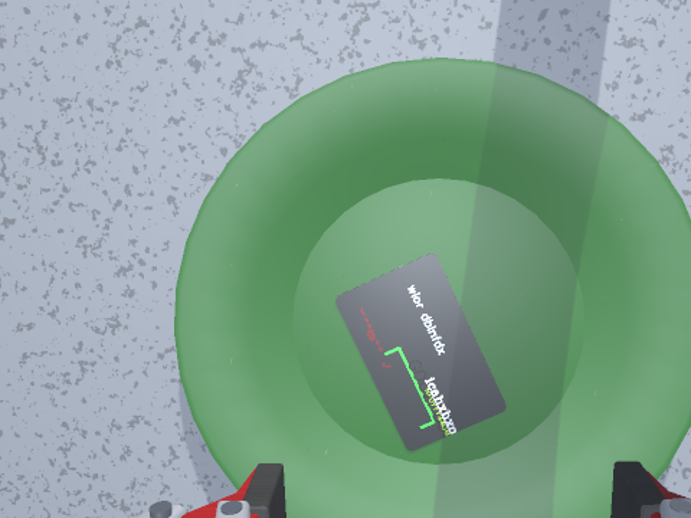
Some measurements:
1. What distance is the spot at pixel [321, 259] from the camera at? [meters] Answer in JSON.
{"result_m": 0.312}
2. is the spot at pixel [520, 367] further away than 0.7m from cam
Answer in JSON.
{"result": false}
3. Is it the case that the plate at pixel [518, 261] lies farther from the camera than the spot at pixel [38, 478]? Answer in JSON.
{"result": false}
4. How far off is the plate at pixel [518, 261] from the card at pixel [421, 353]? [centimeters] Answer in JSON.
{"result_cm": 6.5}
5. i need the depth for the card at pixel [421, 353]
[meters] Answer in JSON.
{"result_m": 0.311}
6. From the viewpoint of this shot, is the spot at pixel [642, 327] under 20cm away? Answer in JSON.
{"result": false}
